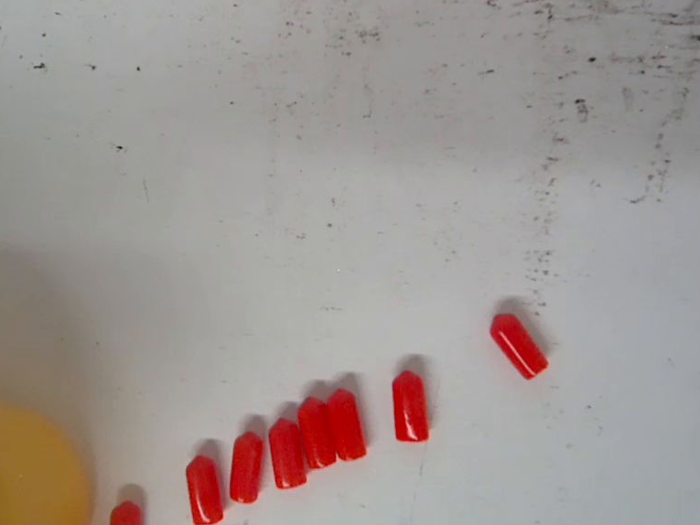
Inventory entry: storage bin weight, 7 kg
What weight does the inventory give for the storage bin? 7 kg
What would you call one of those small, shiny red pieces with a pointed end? Cap
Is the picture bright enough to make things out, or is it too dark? It's bright enough.
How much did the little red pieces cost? The photo can't tell me that.
Depth of the scuffed white table at (x=373, y=50) from the viewer? roughly 26.1cm
Distance from the spot at pixel (x=50, y=487) to the scuffed white table at (x=373, y=50)? roughly 20.5cm
What's the distance from my viewpoint to the spot at pixel (x=15, y=105)? roughly 27.4cm
